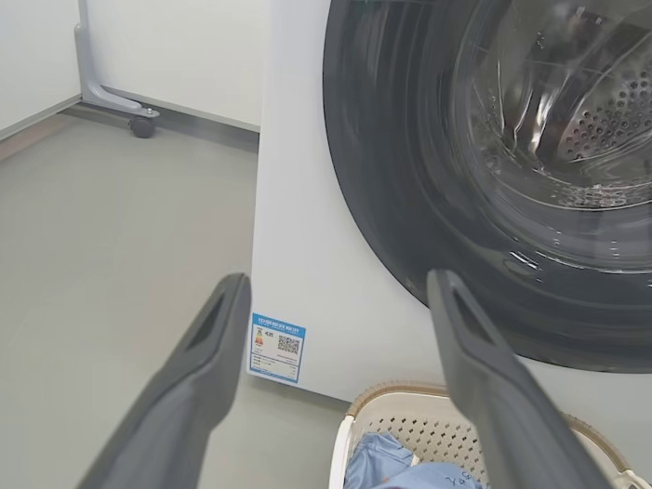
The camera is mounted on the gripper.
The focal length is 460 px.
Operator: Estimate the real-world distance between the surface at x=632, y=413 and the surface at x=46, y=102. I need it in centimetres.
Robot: about 110.9 centimetres
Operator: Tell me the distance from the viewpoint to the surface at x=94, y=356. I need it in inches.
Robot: about 22.5 inches
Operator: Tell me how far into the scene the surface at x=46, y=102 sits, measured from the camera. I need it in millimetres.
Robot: about 928 millimetres
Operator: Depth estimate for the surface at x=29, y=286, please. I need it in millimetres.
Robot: about 636 millimetres
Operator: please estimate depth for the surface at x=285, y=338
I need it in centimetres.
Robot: about 49.6 centimetres
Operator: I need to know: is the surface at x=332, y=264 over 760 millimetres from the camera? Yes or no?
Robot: no
